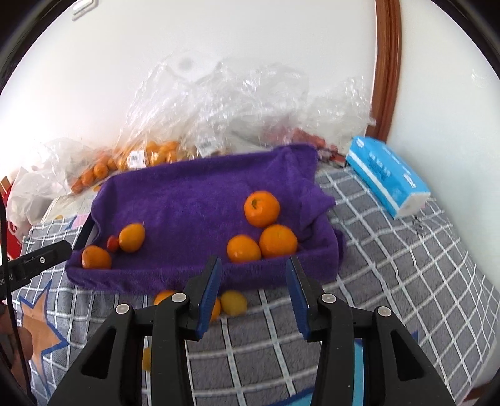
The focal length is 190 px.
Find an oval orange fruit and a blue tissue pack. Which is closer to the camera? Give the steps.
Oval orange fruit: pixel (242, 248), depth ~ 18.4 cm
Blue tissue pack: pixel (400, 189), depth ~ 21.3 cm
Compare the depths: 18.4 < 21.3
Answer: oval orange fruit
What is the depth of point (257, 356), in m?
0.133
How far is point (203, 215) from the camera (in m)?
0.252
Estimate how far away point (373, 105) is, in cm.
41.9
